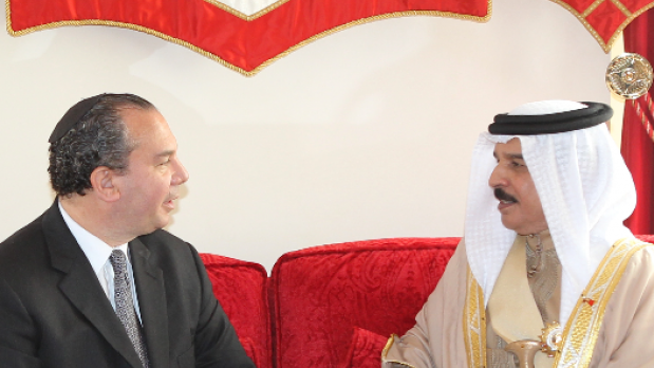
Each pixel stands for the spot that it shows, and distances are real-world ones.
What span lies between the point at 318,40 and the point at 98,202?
1.66 m

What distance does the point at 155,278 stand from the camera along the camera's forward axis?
260 centimetres

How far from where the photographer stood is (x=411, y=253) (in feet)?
10.6

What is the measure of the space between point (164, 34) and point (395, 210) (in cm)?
132

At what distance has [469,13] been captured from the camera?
12.2ft

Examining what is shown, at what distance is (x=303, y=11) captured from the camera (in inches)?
144

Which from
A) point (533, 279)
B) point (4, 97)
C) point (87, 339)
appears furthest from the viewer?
point (4, 97)

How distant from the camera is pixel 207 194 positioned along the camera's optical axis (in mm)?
3752

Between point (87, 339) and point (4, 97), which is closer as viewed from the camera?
point (87, 339)

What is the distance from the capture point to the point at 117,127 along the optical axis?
2398mm

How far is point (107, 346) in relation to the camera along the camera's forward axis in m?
2.36

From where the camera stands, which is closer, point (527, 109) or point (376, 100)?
point (527, 109)

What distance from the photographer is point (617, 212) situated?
8.96 ft

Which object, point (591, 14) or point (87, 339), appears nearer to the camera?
point (87, 339)

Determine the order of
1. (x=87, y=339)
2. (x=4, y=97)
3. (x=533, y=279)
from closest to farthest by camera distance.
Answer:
(x=87, y=339)
(x=533, y=279)
(x=4, y=97)

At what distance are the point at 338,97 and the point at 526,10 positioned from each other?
1.00 metres

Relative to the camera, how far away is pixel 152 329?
8.19 ft

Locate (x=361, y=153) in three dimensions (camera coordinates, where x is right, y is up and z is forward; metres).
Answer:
(0.16, 0.14, 3.88)

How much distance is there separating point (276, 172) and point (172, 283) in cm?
124

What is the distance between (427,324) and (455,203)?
113cm

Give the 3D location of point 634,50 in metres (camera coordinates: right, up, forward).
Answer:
(1.45, 0.63, 3.91)

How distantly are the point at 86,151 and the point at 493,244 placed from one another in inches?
55.3

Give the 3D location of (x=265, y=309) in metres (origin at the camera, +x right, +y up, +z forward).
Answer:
(-0.24, -0.49, 3.23)
